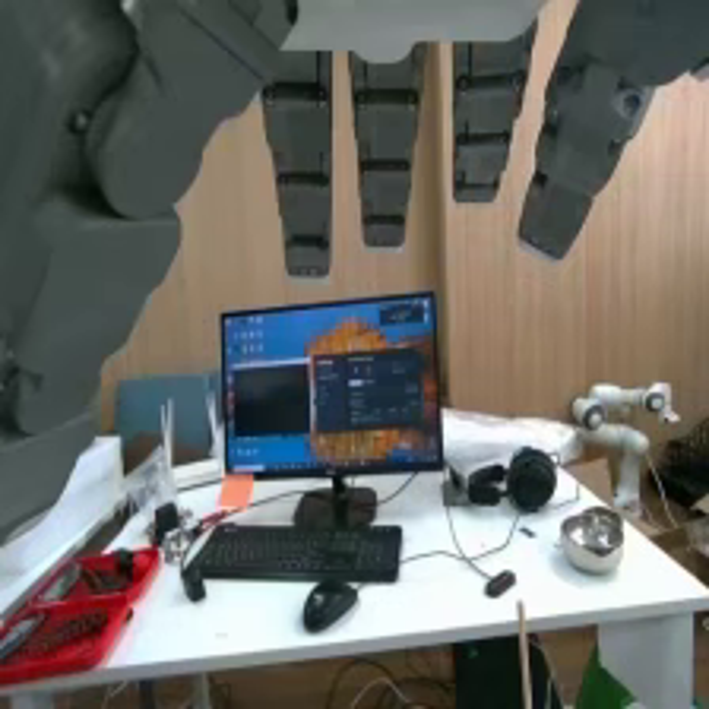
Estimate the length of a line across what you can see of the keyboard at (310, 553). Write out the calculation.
Physical size ≈ 43.8 cm
Endpoints: (201, 551), (400, 555)
Size in pixels = √((400 - 201)² + (555 - 551)²) = 199 px
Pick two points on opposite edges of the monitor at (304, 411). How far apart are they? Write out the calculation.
Physical size ≈ 53.2 cm
Endpoints: (226, 416), (438, 405)
Size in pixels = √((438 - 226)² + (416 - 405)²) = 212 px
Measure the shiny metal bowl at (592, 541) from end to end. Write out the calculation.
Physical size ≈ 11.1 cm
Endpoints: (561, 541), (621, 541)
Size in pixels = 621 - 561 = 60 px
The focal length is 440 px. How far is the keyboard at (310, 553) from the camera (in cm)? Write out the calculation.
Distance from the camera = focal length × physical size / size in pixels = 440 × 43.8 / 199 = 96.8 cm
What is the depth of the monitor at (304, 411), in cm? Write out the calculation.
Distance from the camera = focal length × physical size / size in pixels = 440 × 53.2 / 212 = 110.4 cm
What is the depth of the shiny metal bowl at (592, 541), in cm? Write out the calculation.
Distance from the camera = focal length × physical size / size in pixels = 440 × 11.1 / 60 = 81.4 cm
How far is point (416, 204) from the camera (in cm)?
271.3
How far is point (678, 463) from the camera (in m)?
2.741
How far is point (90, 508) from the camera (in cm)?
117.0
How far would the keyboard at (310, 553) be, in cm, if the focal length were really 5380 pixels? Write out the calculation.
Distance from the camera = focal length × physical size / size in pixels = 5380 × 43.8 / 199 = 1184.1 cm
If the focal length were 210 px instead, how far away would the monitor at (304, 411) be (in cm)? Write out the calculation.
Distance from the camera = focal length × physical size / size in pixels = 210 × 53.2 / 212 = 52.7 cm
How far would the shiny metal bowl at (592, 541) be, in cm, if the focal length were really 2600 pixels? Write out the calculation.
Distance from the camera = focal length × physical size / size in pixels = 2600 × 11.1 / 60 = 481.0 cm
